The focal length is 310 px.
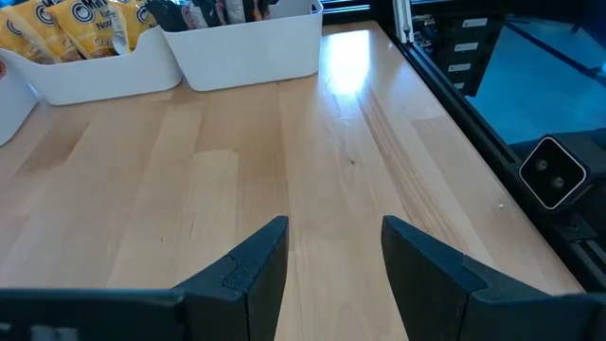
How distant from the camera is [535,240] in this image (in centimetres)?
23.2

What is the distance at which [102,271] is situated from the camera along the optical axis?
0.234m

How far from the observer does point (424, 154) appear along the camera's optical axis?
0.304 m

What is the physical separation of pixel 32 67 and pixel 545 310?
0.505 metres

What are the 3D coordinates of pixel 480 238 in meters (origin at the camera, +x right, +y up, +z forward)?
(0.135, -0.050, 0.236)

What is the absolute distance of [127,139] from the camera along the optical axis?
1.149 feet

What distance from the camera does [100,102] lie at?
1.346 feet

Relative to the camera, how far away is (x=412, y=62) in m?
0.443

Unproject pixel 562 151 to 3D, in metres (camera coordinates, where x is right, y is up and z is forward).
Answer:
(0.180, 0.016, 0.212)

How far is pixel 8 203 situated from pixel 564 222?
482 millimetres

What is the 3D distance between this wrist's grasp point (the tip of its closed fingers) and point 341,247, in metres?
0.135

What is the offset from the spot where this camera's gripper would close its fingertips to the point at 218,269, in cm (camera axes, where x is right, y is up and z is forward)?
(-2.9, -0.2, -4.3)

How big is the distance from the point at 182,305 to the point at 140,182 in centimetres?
30.4

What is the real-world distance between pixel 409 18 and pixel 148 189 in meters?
0.444

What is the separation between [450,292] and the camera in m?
0.064

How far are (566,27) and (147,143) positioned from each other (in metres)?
3.651

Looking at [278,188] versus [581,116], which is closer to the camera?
[278,188]

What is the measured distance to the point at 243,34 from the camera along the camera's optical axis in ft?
1.162

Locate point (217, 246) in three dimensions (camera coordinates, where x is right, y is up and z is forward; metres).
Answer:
(-0.071, -0.058, 0.244)

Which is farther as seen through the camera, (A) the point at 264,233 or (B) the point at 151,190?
(B) the point at 151,190

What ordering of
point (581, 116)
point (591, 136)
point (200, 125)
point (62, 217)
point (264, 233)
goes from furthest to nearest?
point (581, 116)
point (200, 125)
point (62, 217)
point (591, 136)
point (264, 233)

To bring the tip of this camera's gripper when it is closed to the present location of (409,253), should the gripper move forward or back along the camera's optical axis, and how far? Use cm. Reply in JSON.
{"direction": "back", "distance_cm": 2.7}

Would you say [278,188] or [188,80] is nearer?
[278,188]

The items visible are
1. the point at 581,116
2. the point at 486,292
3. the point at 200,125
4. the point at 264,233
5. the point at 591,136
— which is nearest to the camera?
the point at 486,292

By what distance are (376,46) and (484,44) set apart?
273 mm

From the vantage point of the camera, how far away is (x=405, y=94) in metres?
0.381

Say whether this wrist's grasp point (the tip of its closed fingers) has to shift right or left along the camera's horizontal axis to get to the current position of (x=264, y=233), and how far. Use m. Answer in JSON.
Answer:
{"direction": "left", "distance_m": 0.022}
